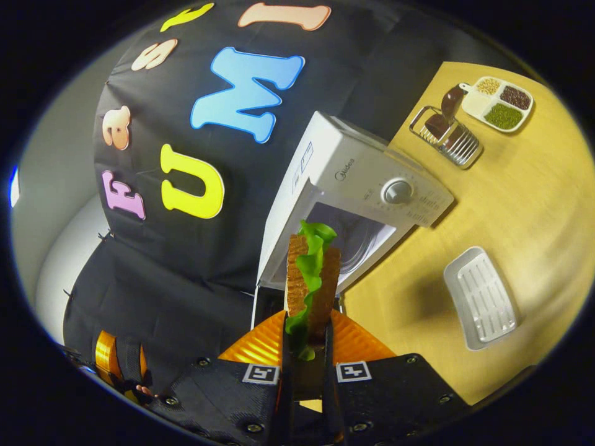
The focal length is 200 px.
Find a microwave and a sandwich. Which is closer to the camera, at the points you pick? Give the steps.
Microwave: pixel (357, 188), depth ≈ 25.1 cm
Sandwich: pixel (302, 288), depth ≈ 12.1 cm
Comparison: 12.1 < 25.1
Answer: sandwich
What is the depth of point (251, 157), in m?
0.579
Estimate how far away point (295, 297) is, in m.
0.120
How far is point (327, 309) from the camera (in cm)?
11.6
